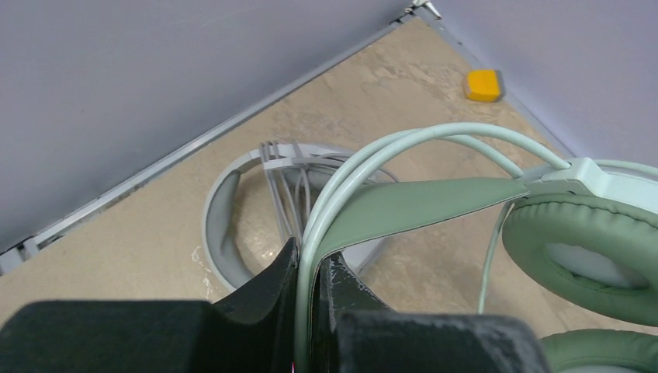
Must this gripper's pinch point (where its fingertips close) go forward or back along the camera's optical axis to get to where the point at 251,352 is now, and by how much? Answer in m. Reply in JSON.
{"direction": "back", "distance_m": 0.099}

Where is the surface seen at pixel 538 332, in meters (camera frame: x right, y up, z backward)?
(0.244, -0.169, -0.393)

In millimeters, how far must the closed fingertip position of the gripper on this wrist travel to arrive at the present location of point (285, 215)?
188

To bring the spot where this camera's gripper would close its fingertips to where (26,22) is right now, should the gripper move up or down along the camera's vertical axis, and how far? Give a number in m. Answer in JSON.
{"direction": "up", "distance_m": 0.148}

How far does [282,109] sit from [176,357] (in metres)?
0.446

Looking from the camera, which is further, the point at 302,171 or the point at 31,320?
the point at 302,171

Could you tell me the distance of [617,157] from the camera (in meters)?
0.439

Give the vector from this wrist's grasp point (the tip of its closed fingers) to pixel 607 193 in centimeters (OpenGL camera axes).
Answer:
(13.4, 2.3, -0.4)

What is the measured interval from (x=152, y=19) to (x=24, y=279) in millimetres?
314

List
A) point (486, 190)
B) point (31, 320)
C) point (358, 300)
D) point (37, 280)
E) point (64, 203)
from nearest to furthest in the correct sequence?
point (31, 320) < point (358, 300) < point (486, 190) < point (37, 280) < point (64, 203)

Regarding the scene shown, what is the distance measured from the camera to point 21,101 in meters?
0.285

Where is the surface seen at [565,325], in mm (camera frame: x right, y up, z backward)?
(279, -164, -398)

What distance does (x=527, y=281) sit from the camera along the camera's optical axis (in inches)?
16.16

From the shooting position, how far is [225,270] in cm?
34.4

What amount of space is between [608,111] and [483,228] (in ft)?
0.711

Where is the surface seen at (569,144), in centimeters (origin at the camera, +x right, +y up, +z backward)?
(34.1, 6.5, -47.8)

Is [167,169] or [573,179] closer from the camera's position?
[573,179]

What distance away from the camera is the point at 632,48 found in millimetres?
366

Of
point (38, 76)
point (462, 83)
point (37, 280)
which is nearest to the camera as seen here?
point (38, 76)

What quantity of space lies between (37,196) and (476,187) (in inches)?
18.13

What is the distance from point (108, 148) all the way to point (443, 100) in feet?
1.450

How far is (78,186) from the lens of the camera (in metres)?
0.396

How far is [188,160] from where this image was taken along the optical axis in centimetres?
42.0

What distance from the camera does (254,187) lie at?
41.7 centimetres

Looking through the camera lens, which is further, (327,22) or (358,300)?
(327,22)

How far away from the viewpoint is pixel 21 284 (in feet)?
1.184

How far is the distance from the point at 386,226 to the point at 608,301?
14.9 cm
